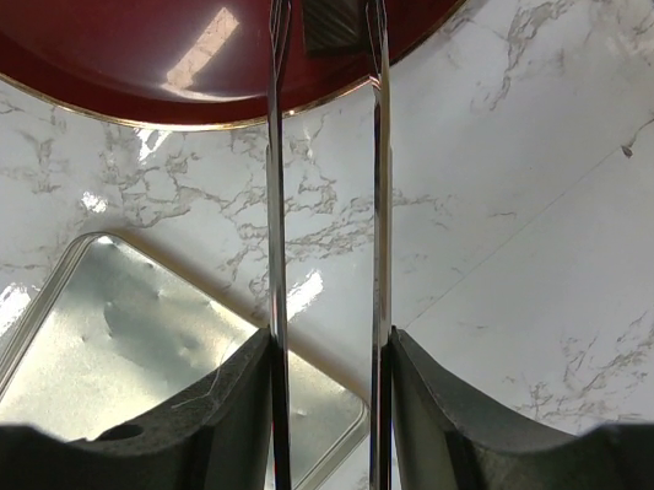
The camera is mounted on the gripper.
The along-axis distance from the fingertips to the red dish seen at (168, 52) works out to 13 centimeters.
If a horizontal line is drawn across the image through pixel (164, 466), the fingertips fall above it.
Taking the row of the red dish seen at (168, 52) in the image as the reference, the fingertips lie below it.
